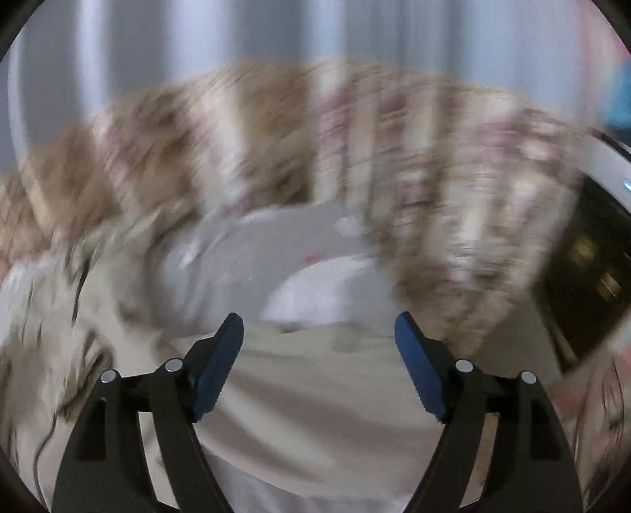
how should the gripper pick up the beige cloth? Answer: pinch a raised fold, lift slowly
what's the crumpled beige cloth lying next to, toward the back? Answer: a striped, patterned fabric
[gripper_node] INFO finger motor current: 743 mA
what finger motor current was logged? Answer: 743 mA
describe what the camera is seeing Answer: A two-fingered gripper with blue pads is open over crumpled beige and grey cloth, with a striped patterned fabric behind it and a dark object off to the right.
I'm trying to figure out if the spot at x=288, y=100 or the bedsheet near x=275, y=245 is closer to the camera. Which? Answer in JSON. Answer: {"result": "bedsheet near x=275, y=245"}
